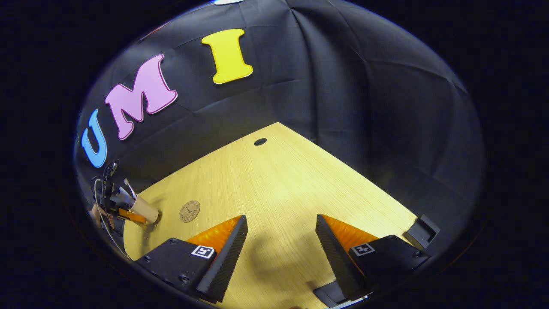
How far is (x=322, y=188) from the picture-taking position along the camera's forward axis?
0.918ft

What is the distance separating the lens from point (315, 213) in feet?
0.768

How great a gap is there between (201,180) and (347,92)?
2.199ft

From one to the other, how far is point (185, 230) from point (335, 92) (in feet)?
2.433

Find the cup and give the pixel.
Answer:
(144,209)

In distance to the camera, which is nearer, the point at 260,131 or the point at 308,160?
the point at 308,160

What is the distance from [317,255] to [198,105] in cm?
64.5

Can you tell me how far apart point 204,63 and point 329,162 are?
0.601 m

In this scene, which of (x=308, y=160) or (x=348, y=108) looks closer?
(x=308, y=160)

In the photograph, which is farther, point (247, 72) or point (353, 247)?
point (247, 72)

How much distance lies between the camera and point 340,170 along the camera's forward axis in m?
0.304

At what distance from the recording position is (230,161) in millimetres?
491

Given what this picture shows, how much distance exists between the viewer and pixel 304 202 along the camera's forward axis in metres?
0.264

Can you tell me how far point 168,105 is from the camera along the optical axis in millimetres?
395

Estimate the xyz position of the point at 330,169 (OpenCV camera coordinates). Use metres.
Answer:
(0.135, 0.032, 0.316)

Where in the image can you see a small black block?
[422,231]

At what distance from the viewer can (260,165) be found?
41.7cm

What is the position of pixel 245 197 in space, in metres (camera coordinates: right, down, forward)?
(-0.074, 0.108, 0.321)

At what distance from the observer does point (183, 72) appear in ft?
1.121

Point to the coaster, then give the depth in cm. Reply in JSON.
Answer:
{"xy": [189, 211], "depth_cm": 31.7}
